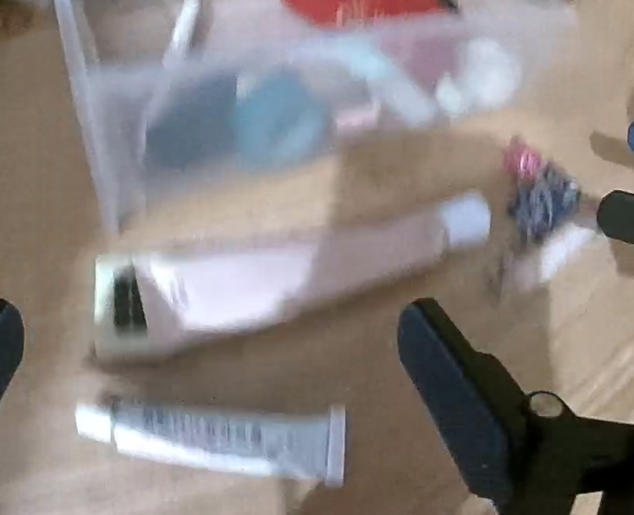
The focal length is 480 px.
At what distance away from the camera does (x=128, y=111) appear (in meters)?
0.13

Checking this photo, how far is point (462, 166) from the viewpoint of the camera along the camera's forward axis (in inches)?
9.57

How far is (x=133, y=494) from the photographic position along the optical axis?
13.7 cm

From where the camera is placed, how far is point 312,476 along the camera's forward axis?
152 millimetres

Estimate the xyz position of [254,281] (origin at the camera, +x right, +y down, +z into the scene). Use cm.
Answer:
(-2.1, 0.8, 16.4)

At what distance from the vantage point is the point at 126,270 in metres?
0.16

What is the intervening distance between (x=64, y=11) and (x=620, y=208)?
218 millimetres

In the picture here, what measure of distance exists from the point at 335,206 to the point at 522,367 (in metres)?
0.11

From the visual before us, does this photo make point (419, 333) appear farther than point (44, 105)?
No

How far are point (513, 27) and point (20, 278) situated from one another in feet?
0.80

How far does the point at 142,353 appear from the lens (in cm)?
14.7

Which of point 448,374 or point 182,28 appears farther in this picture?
point 182,28

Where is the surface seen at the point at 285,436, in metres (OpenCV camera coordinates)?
(-0.008, 0.058, 0.149)

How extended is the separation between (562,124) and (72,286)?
0.978ft

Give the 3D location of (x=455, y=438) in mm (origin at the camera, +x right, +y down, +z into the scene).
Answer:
(28, 36, 89)

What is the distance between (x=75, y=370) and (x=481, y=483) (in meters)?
0.14

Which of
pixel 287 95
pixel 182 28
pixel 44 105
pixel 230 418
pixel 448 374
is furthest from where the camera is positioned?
pixel 182 28

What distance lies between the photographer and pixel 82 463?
0.449 feet

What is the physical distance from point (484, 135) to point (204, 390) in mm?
201

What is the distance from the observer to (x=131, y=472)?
14.0 centimetres

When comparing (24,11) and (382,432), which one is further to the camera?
(24,11)

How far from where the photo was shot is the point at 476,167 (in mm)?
244

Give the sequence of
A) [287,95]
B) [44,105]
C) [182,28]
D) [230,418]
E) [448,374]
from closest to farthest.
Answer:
[448,374] < [230,418] < [287,95] < [44,105] < [182,28]
